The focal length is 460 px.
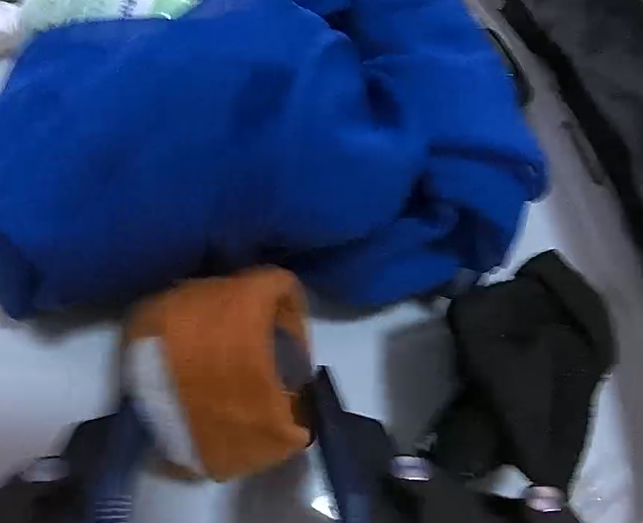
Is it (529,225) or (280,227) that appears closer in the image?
(280,227)

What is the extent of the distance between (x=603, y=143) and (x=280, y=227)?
236mm

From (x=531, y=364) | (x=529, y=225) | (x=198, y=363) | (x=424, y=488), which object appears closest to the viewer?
(x=424, y=488)

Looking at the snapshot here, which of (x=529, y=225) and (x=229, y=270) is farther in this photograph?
(x=529, y=225)

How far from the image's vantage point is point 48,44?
12.1 centimetres

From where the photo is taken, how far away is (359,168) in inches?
4.35

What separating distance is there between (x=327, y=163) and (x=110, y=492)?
0.278 ft

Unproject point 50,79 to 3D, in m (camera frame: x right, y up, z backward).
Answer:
(-0.079, 0.056, -0.112)

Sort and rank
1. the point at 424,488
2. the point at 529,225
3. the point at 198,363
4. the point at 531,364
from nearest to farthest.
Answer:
the point at 424,488 < the point at 198,363 < the point at 531,364 < the point at 529,225

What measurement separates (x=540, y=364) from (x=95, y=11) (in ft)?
0.635

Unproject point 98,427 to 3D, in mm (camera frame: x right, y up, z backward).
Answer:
(-45, -35, -83)

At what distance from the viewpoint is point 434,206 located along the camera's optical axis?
12.6 centimetres

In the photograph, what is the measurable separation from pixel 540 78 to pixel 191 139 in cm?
26.7

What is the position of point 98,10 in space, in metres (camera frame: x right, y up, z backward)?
(-0.080, 0.098, -0.141)

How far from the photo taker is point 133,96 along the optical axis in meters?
0.089

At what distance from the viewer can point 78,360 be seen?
11.8cm

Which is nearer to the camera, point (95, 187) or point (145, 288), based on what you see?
point (95, 187)

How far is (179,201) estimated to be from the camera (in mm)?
92

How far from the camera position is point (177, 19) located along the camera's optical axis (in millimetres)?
103

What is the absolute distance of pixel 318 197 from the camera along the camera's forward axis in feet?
0.354

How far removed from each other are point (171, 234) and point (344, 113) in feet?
0.168

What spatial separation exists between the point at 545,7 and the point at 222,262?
0.283m

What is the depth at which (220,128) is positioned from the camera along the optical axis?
92 mm
